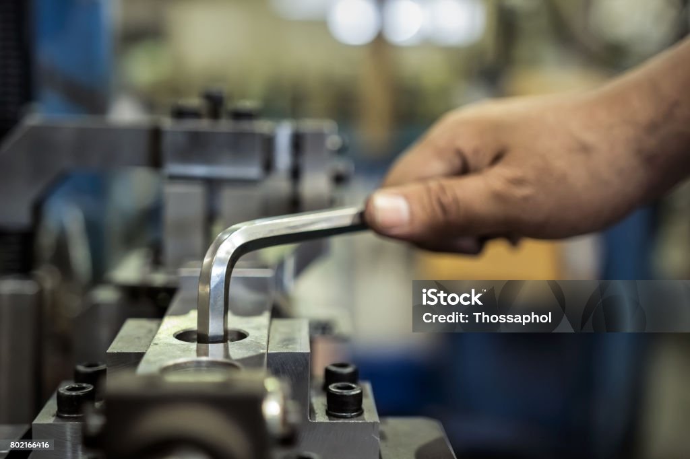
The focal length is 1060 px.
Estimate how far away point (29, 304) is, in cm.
59.8
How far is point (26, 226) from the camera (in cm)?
61.3
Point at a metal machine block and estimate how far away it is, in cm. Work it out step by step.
Location: (216, 149)
Edge pixels: (162, 149), (271, 149)
Size in pixels = 271 - 162 = 109 px
Actual size ≈ 6.2 cm
Distance from the camera = focal length × actual size / size in pixels = 1060 × 6.2 / 109 = 60.3 cm
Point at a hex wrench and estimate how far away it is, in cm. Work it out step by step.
Location: (255, 241)
Edge pixels: (198, 299), (358, 207)
Size in pixels = √((358 - 198)² + (299 - 207)²) = 185 px
Actual size ≈ 7.9 cm
Distance from the camera = focal length × actual size / size in pixels = 1060 × 7.9 / 185 = 45.3 cm
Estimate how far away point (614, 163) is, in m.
0.621
